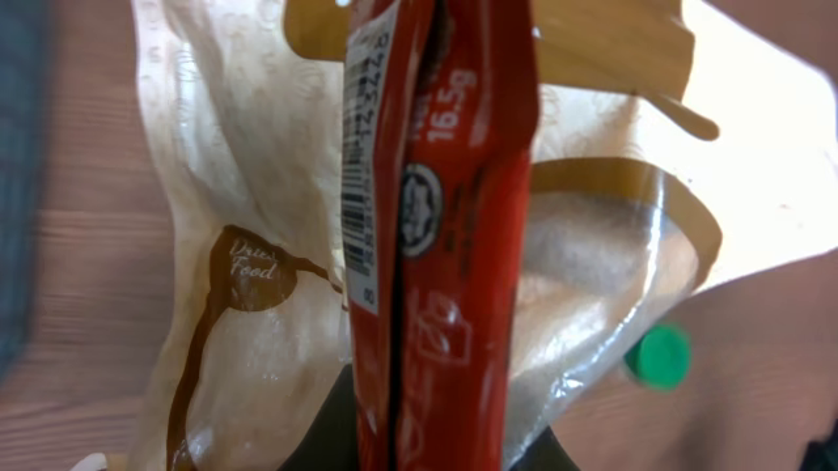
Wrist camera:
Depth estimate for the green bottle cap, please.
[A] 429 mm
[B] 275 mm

[A] 429 mm

